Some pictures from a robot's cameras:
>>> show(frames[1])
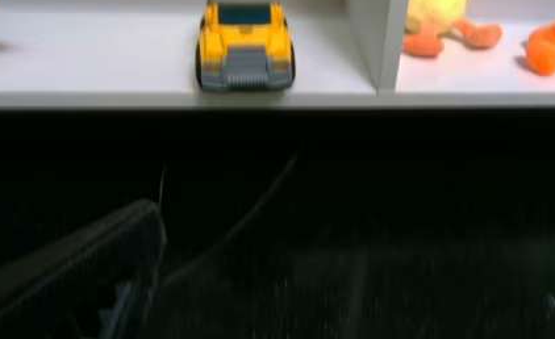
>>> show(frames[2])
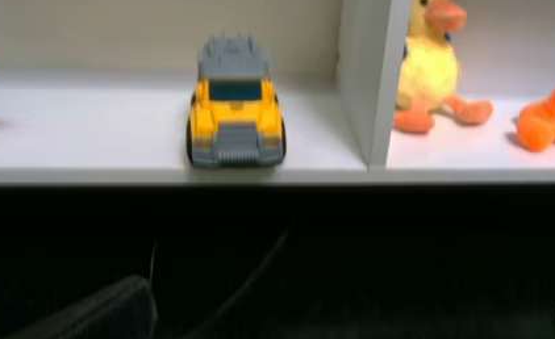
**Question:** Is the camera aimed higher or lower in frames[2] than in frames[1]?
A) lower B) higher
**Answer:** B) higher

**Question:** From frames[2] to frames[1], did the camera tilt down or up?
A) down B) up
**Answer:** A) down

